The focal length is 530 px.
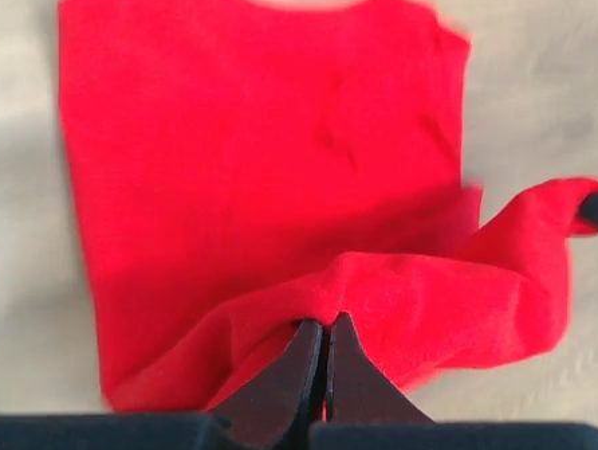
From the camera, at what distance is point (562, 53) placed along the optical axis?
42.0cm

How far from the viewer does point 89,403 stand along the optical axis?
26.5 centimetres

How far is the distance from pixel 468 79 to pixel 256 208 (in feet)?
0.623

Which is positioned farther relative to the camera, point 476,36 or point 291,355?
point 476,36

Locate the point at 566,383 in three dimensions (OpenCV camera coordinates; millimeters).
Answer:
(242, 143, 445)

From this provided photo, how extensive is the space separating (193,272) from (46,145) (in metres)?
0.090

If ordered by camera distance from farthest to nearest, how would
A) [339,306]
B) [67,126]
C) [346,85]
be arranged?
[346,85] → [67,126] → [339,306]

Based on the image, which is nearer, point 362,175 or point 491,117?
point 362,175

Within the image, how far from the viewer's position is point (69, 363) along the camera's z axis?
260 millimetres

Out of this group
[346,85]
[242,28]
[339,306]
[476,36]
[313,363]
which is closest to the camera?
[313,363]

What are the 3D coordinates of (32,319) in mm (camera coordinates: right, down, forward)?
(-123, 44, 253)

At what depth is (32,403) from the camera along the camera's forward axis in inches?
9.99

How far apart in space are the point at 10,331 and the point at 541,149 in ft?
1.258

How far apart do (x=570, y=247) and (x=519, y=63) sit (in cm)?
16.4

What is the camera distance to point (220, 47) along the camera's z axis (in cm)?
28.4

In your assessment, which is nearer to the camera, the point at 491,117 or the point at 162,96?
the point at 162,96

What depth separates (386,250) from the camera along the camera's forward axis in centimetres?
32.7

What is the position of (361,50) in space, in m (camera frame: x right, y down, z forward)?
(0.039, -0.106, 0.325)

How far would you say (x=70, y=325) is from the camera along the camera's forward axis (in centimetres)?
26.0

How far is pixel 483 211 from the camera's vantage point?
1.263ft

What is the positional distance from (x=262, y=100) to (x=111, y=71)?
0.077 meters

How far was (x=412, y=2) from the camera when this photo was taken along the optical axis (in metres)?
0.341

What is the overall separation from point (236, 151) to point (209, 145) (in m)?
0.015
